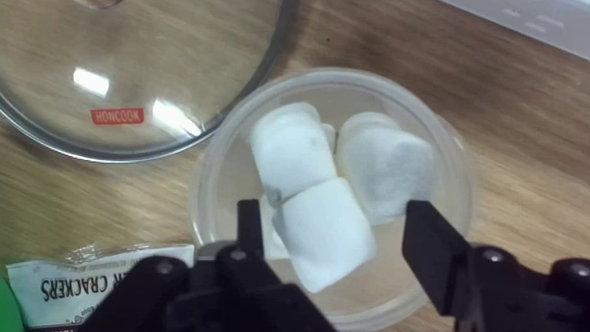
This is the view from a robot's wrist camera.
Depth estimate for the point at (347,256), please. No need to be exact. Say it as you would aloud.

Fifteen centimetres.

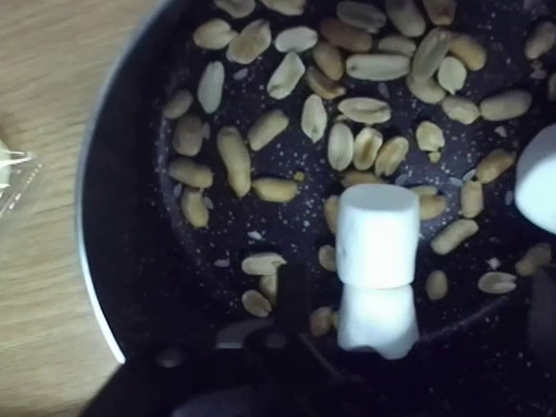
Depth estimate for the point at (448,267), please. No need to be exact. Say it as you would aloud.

Twenty-four centimetres.

